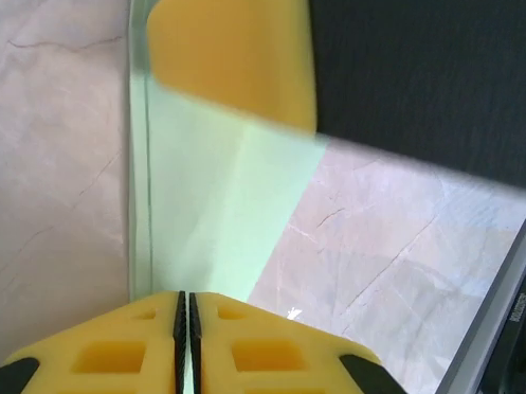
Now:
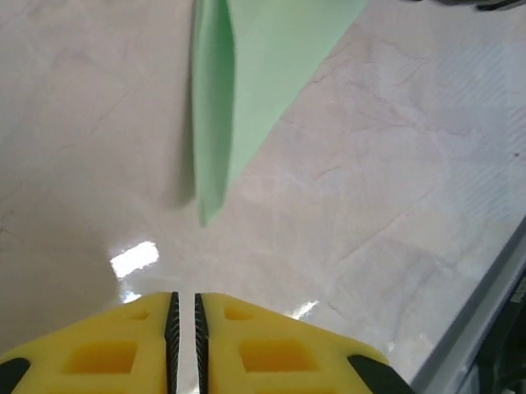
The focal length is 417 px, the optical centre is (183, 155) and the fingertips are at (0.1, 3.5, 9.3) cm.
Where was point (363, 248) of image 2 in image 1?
[368, 290]
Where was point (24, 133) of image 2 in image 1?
out of view
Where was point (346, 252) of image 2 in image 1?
[352, 298]
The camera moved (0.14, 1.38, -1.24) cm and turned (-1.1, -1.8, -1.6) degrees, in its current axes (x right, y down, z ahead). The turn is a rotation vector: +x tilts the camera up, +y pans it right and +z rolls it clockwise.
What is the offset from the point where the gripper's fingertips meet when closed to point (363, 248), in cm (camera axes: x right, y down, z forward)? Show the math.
In image 1: (368, 290)
Lens distortion: small
With the camera's turn undone = (368, 290) rotated by (1.1, 1.8, 1.6) degrees = (379, 288)
Parallax in y = 288 - 248 = 40 px
Pixels from centre = 288 - 155 = 133 px
Depth = (focal length · move down - pixels from centre · move ahead) / parallax = (417 · 1.38 - 133 · (-1.24)) / 40 = (575.46 - (-164.92)) / 40 = 740.38 / 40 = 18.5 cm
Right of the camera = (x - centre x) · depth / focal length = (363 - 183) · 18.5 / 417 = 8.0 cm
Down from the camera = (y - centre y) · depth / focal length = (248 - 155) · 18.5 / 417 = 4.1 cm
Offset = (right, down, depth) - fingertips = (8.0, 4.1, 18.5) - (0.1, 3.5, 9.3) = (7.9, 0.6, 9.2) cm
Is that point where the fingertips would close? no
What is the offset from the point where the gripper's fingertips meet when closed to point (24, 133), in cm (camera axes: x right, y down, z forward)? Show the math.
In image 1: out of view, so can't triangulate
Depth by eye ≈ 8.5 cm
Right of the camera = (x - centre x) · depth / focal length = (24 - 183) · 8.5 / 417 = -3.2 cm
Down from the camera = (y - centre y) · depth / focal length = (133 - 155) · 8.5 / 417 = -0.4 cm
Offset = (right, down, depth) - fingertips = (-3.2, -0.4, 8.5) - (0.1, 3.5, 9.3) = (-3.3, -3.9, -0.8) cm
Is that point where the fingertips would close? no
